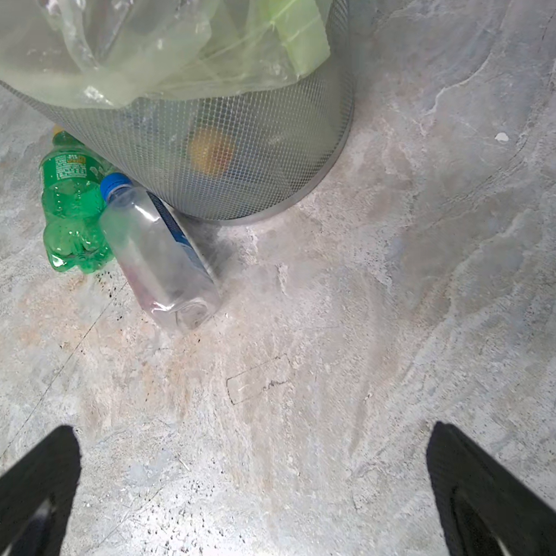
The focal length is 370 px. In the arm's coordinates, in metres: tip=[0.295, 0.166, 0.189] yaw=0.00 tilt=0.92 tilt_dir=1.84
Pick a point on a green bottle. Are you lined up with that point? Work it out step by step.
Green bottle: at (75, 170)
Where the gripper would land if lowered vertically: (335, 420)
Error right in the image ≈ -0.220 m
Error up in the image ≈ 0.206 m
Image right, in the arm's axes = (cos(yaw), sin(yaw)) = (cos(0.00), sin(0.00)) = (1.000, 0.000)
Image up, in the arm's axes = (-sin(yaw), cos(yaw)) = (0.000, 1.000)
Move = error right × image right + error up × image up = -0.220 × (1.000, 0.000) + 0.206 × (0.000, 1.000) = (-0.220, 0.206) m
Goal = tip + move = (0.295, 0.166) + (-0.220, 0.206) = (0.075, 0.372) m
Distance to move = √((-0.220)² + 0.206²) = 0.301 m
Lined up (within 0.02 m)? 0.301 ≥ 0.02, so no
